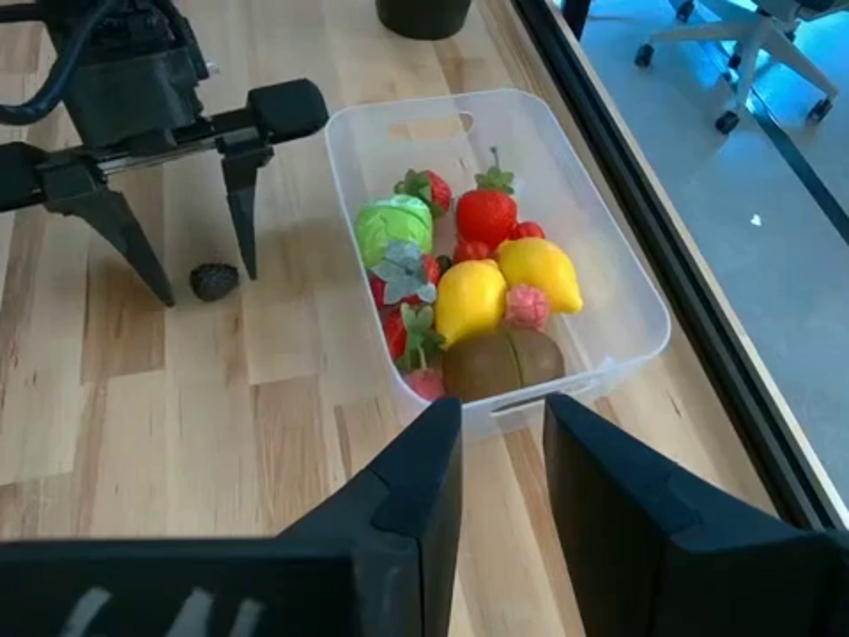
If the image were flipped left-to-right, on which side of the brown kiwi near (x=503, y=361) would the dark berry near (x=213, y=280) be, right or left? right
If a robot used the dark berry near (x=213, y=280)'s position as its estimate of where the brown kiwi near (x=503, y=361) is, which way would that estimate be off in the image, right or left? left
